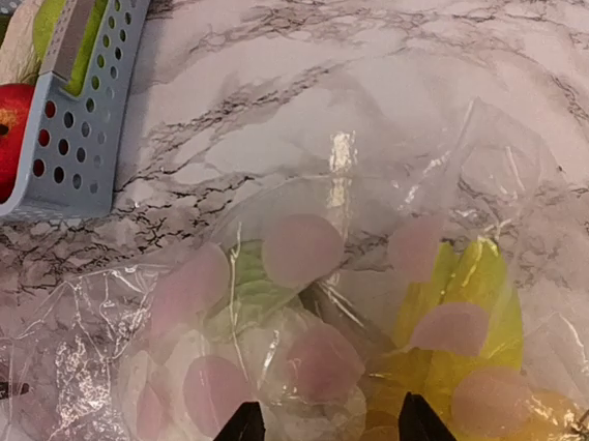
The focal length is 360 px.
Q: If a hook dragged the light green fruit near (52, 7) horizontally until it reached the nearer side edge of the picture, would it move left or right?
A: left
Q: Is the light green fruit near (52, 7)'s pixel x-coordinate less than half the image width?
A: yes
